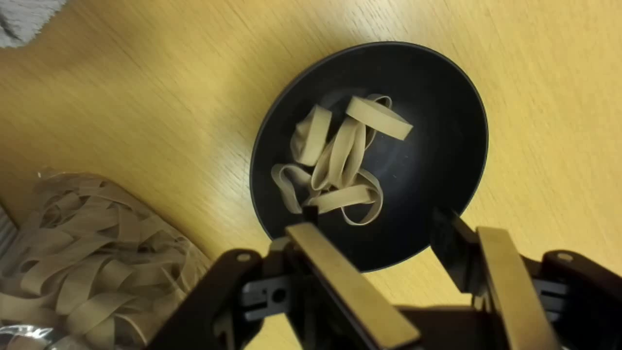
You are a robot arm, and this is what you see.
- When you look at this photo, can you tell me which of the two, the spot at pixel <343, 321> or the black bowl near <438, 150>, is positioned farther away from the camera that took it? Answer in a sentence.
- Of the spot at pixel <343, 321> and the black bowl near <438, 150>, the one with the larger depth is the black bowl near <438, 150>.
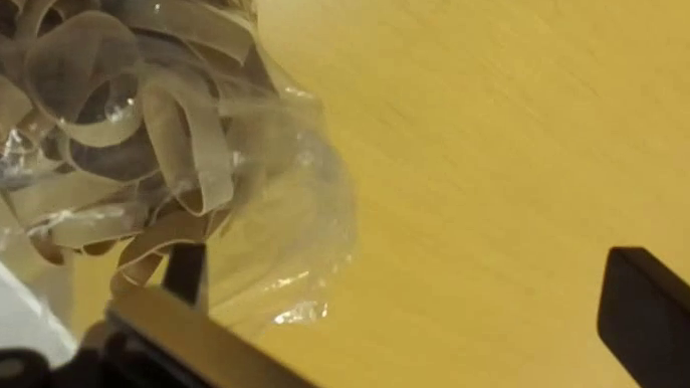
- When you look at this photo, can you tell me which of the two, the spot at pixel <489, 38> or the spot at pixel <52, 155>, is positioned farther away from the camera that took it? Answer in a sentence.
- Of the spot at pixel <489, 38> and the spot at pixel <52, 155>, the one with the larger depth is the spot at pixel <489, 38>.
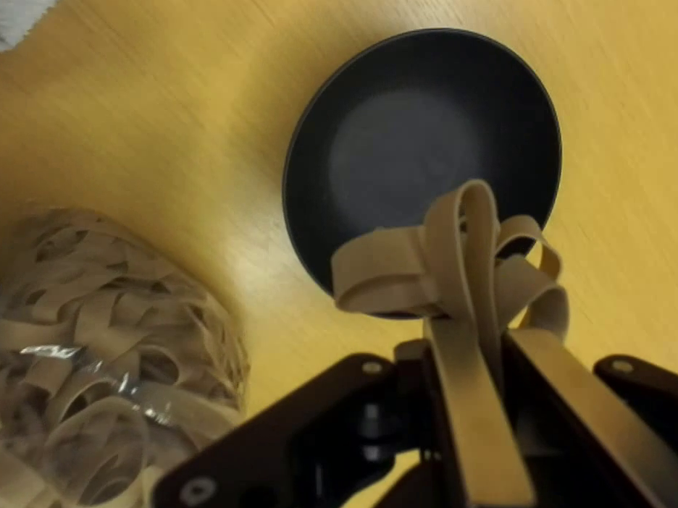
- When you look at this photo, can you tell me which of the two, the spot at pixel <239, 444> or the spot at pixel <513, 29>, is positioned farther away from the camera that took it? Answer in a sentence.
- Of the spot at pixel <239, 444> and the spot at pixel <513, 29>, the one with the larger depth is the spot at pixel <513, 29>.
